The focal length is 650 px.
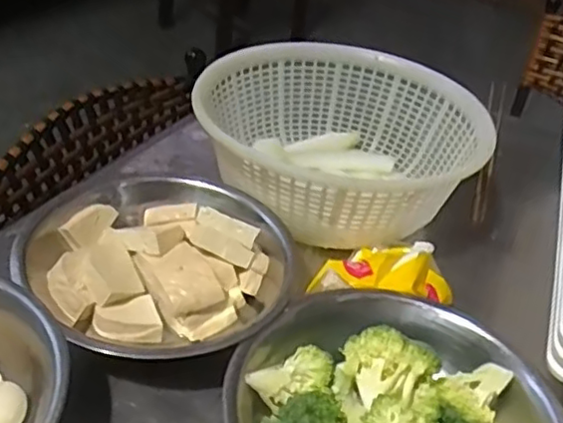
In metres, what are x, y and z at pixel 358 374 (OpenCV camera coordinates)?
(0.044, 0.093, 0.375)

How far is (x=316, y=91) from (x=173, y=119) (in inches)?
6.59

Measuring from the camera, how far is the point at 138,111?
0.675 metres

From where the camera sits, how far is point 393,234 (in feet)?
1.681

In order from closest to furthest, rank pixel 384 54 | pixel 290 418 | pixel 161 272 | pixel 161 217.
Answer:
1. pixel 290 418
2. pixel 161 272
3. pixel 161 217
4. pixel 384 54

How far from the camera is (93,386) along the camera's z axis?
0.427 metres

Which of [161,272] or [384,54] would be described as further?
[384,54]

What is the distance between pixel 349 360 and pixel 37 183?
33.3 centimetres

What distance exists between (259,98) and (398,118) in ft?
0.446

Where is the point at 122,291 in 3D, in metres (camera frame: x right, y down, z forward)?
(-0.108, 0.054, 0.435)

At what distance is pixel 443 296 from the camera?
1.567 ft

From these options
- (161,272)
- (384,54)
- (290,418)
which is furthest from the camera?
(384,54)

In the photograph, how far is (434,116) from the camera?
610 millimetres

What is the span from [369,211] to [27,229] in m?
0.243

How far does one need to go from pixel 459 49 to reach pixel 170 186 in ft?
7.441

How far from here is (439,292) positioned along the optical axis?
1.557ft

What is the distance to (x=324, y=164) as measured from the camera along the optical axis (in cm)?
60.3

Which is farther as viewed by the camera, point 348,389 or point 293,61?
point 293,61

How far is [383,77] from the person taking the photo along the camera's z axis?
0.635 m

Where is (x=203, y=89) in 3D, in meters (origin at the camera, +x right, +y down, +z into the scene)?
(-0.065, -0.103, 0.546)

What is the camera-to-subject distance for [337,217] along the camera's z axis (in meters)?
0.483

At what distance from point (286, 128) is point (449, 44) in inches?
81.04

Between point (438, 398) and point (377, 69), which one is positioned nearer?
point (438, 398)
